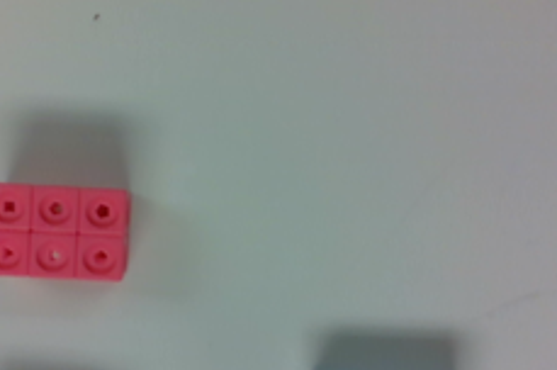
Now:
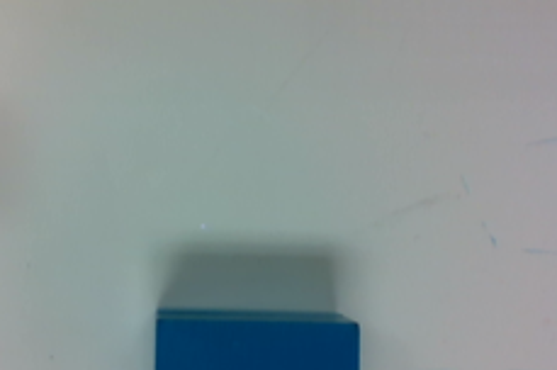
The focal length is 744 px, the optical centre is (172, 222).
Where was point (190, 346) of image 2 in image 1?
out of view
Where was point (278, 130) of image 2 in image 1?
[408, 239]
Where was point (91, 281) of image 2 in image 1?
[259, 356]
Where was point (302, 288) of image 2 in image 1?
[426, 364]
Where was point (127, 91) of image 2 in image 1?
[288, 208]
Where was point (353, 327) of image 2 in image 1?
out of view
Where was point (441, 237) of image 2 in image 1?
[537, 324]
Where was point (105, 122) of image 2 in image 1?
[271, 233]
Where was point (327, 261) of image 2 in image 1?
[446, 343]
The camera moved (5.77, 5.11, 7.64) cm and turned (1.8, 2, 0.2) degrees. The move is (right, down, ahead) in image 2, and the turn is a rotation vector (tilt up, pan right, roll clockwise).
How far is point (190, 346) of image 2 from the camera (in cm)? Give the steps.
In image 1: out of view, so can't triangulate
Depth by eye ≈ 23.5 cm
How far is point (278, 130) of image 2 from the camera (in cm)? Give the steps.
In image 1: (408, 239)
Lens distortion: small
Corrected for the turn = (408, 239) rotated by (-1.8, -2, -0.2) degrees = (380, 261)
Disparity in y = 261 - 130 = 131 px
Pixels from centre = 261 - 222 = 39 px
Depth = (focal length · move down - pixels from centre · move ahead) / disparity = (744 · 5.11 - 39 · 7.64) / 131 = (3801.84 - 297.96) / 131 = 3503.88 / 131 = 26.7 cm
